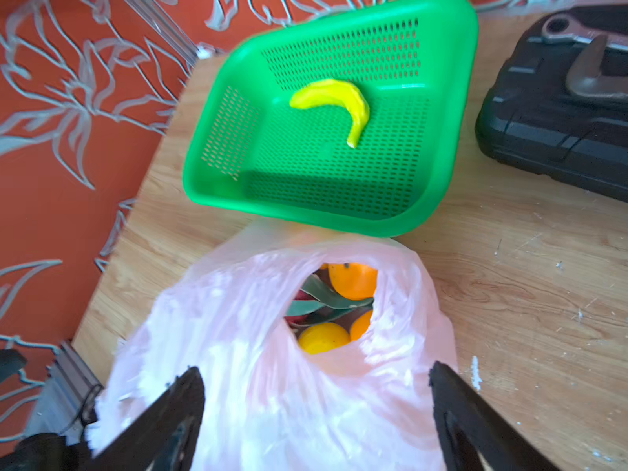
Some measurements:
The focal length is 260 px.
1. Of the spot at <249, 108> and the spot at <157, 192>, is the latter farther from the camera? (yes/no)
Yes
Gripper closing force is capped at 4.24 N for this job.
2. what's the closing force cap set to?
The closing force is capped at 4.24 N.
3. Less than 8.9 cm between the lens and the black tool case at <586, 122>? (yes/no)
No
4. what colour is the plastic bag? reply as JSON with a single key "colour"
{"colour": "pale pink"}
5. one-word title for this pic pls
Unpacking
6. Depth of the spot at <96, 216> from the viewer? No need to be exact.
~62 cm
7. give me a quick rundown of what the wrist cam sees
A wooden tabletop holds a green perforated basket with a toy-looking banana in it, and a black case with a metal tool on top sits off to the right. In front, an open pale plastic bag has orange and yellow fruit-like items and some green leaf-like pieces inside. Dark gripper fingers show at the bottom edge, and there's a red patterned surface on the left.
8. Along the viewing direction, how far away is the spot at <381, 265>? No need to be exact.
~18 cm
